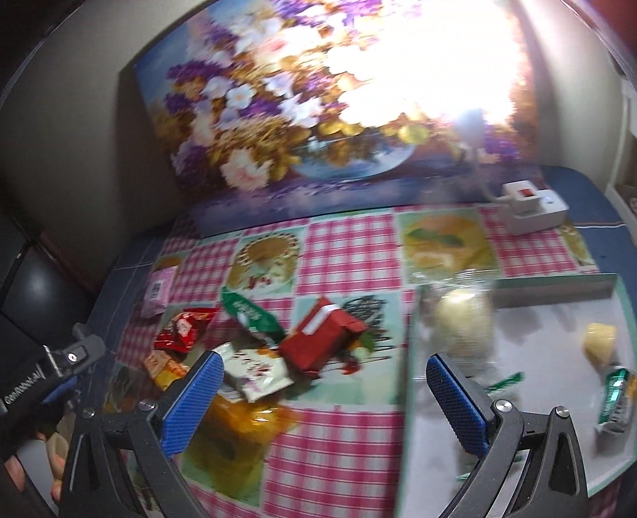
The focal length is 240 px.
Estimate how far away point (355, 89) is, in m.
0.231
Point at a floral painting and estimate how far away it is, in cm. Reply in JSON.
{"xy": [303, 104], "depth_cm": 25.5}
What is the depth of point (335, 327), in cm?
22.4
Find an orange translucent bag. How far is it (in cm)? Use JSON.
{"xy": [243, 414], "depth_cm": 18.1}
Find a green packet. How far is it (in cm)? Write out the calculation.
Position in the image: (251, 313)
Edge pixels: (243, 327), (258, 305)
Apparent size = √((258 − 243)² + (327 − 305)²) = 27 px
True size ≈ 2.8 cm
Distance from the camera = focal length × true size / apparent size = 240 × 2.8 / 27 = 24.9 cm
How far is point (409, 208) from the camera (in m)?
0.318
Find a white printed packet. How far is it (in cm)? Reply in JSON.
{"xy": [259, 371], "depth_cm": 20.9}
